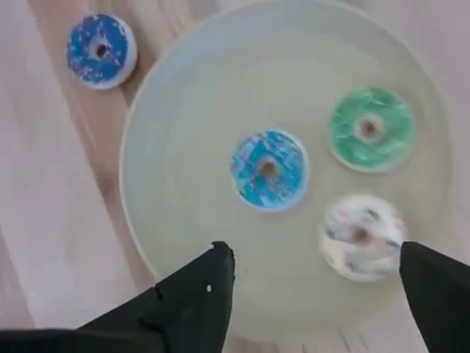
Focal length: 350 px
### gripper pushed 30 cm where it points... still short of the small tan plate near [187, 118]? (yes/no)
no

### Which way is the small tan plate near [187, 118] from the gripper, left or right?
left

